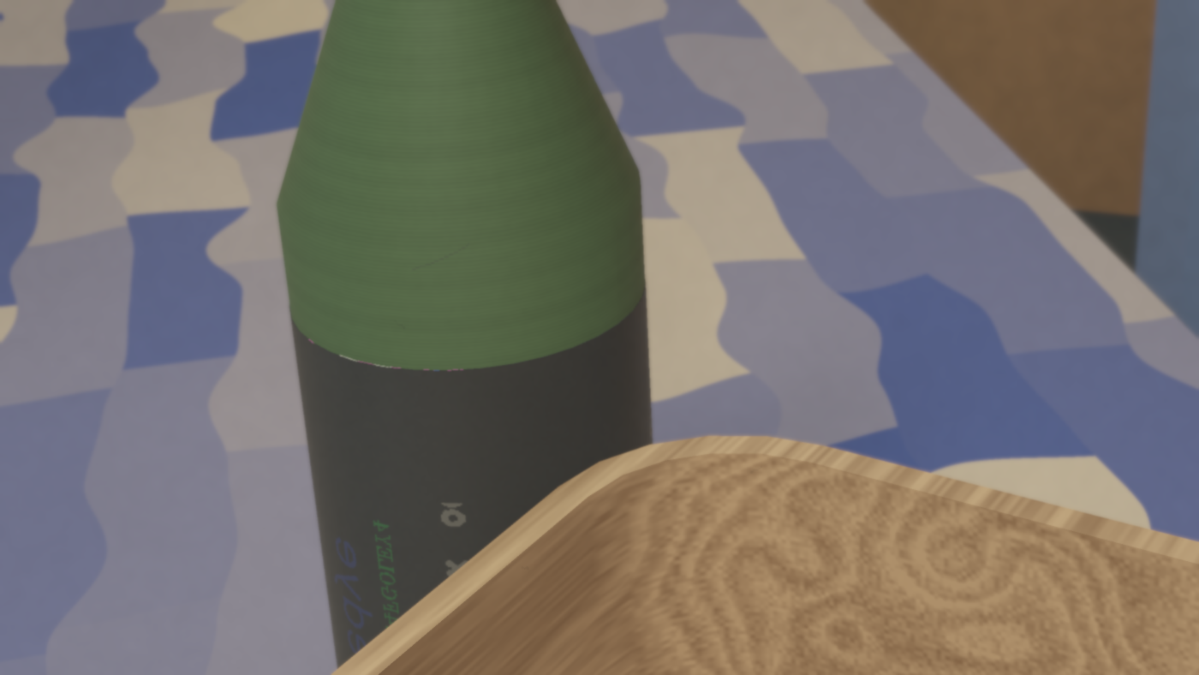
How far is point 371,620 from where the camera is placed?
0.283 m

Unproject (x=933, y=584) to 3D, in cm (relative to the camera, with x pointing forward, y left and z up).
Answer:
(24.0, -4.1, -3.0)

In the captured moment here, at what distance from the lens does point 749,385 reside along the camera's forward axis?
0.450 metres

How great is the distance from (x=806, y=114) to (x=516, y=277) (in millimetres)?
367

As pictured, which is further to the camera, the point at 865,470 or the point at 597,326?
the point at 597,326

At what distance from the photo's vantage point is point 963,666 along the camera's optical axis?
0.797 ft

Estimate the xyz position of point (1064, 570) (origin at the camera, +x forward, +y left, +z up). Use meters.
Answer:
(0.229, -0.054, -0.027)

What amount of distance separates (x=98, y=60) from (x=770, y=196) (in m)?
0.273

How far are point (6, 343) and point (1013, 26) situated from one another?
2.463 m

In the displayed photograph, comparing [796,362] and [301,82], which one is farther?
[301,82]

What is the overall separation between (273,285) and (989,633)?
0.309m

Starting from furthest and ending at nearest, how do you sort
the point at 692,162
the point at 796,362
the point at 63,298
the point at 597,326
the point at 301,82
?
the point at 301,82 → the point at 692,162 → the point at 63,298 → the point at 796,362 → the point at 597,326

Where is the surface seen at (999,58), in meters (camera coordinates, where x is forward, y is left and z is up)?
(2.825, -0.576, 0.402)

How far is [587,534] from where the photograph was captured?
240 millimetres

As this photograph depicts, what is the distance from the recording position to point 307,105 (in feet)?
0.868

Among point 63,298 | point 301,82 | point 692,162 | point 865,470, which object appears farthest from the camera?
point 301,82

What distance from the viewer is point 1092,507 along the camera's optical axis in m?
0.396

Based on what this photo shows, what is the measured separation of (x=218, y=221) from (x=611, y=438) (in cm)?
30.4

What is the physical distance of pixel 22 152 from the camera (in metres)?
0.612

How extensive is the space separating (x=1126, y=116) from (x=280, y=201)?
8.743 feet

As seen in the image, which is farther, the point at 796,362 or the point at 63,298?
the point at 63,298

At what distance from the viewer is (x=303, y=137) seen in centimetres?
26.3

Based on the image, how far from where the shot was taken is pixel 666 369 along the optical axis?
1.507 ft
